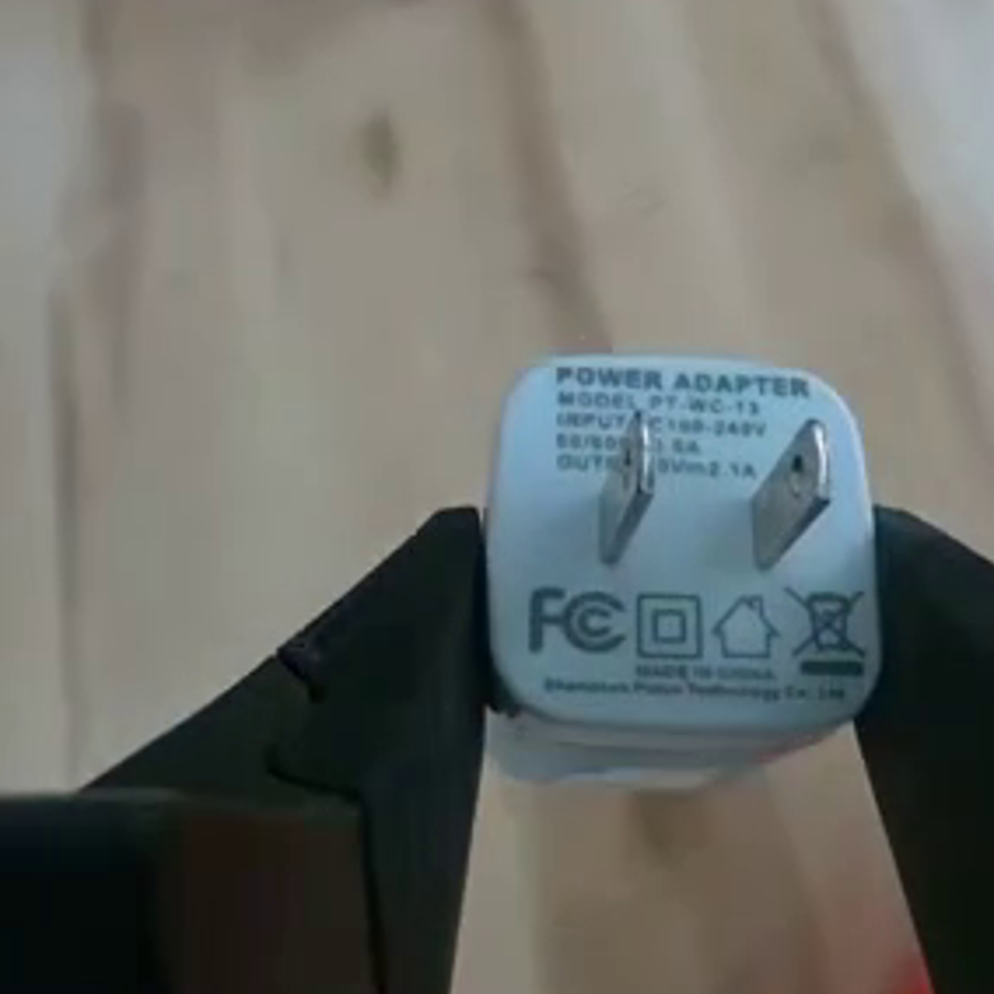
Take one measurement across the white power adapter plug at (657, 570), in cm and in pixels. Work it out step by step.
Real size ≈ 3.2 cm
Edge pixels: (488, 570), (876, 570)
Apparent size = 876 − 488 = 388 px
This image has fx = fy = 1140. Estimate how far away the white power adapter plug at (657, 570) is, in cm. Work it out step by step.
Distance = focal length × real size / apparent size = 1140 × 3.2 / 388 = 9.4 cm
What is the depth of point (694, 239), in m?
0.310
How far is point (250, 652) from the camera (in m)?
0.248
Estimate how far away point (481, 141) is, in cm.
31.1
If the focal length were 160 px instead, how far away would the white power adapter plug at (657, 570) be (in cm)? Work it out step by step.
Distance = focal length × real size / apparent size = 160 × 3.2 / 388 = 1.3 cm
